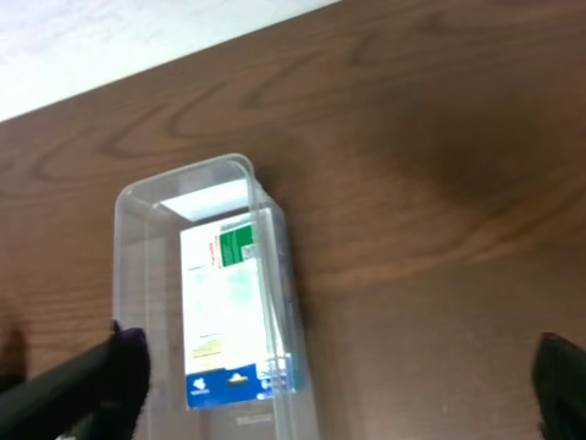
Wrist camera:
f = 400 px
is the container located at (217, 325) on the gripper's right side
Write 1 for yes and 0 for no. 0
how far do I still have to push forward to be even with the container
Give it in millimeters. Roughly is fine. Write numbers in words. two hundred eleven millimetres
